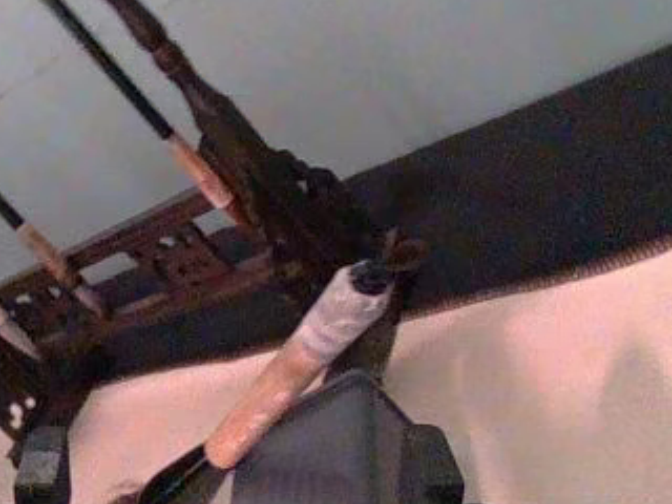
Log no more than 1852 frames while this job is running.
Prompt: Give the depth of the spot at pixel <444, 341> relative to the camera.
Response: 36.4 cm

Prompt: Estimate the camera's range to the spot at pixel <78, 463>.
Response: 48.7 cm

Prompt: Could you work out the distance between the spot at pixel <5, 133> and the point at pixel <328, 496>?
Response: 47.3 cm

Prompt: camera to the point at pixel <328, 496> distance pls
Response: 26.3 cm

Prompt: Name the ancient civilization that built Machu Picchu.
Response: The Inca

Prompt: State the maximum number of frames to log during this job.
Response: The maximum is 1852 frames.

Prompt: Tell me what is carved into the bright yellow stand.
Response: The stand is dark brown rather than bright yellow, and it has cut-out openings in it.

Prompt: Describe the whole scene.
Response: Several brushes with dark handles are in view, some of them beside a carved, dark brown wooden stand. Another brush with a tan and whitish head is close to the camera, near dark grey gripper parts. Behind them are a dark mat, a pale cream surface and a greyish area.

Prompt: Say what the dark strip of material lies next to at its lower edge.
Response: A pale cream surface

